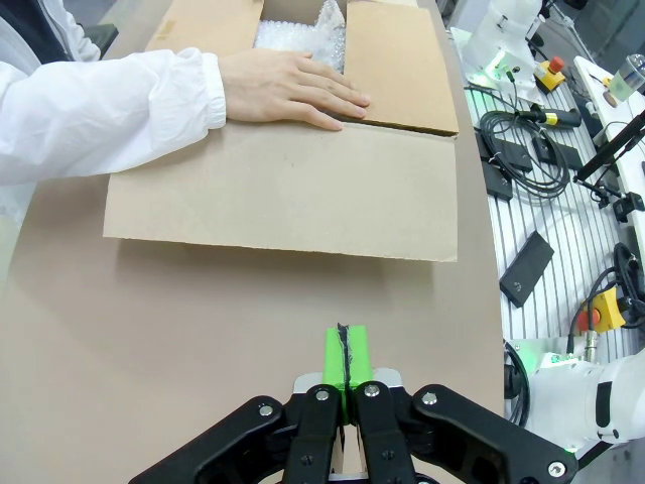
Query: Depth ordering question: the point at (315, 20) in front of the point at (88, 377) relative to the camera? (Y/N)
Result: N
Query: Need depth of the point at (394, 215) from the camera.
Result: 333 mm, roughly.
Query: Estimate how far from the lens the point at (224, 388) is.
Result: Roughly 328 mm from the viewpoint.
Query: Looking at this photo, what's the depth of the point at (45, 311)?
Result: Roughly 311 mm.
Query: Can you tell if the point at (161, 455) is more than 700 mm away from the camera? (Y/N)
Result: N
Query: What's the camera's distance to the point at (213, 231)?
Result: The camera is 313 mm from the point at (213, 231).
